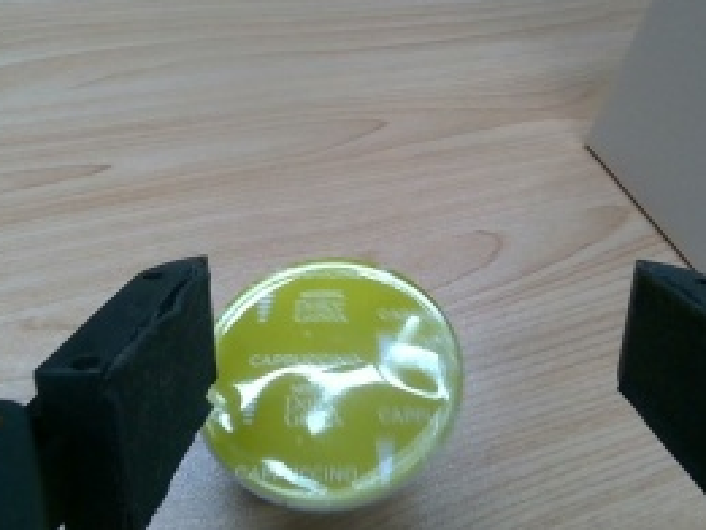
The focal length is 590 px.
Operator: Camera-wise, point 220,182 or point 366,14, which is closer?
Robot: point 220,182
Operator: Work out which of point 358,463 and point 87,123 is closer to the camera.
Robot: point 358,463
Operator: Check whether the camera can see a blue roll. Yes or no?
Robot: no
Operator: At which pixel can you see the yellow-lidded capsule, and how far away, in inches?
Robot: 336,388, 3.9 inches
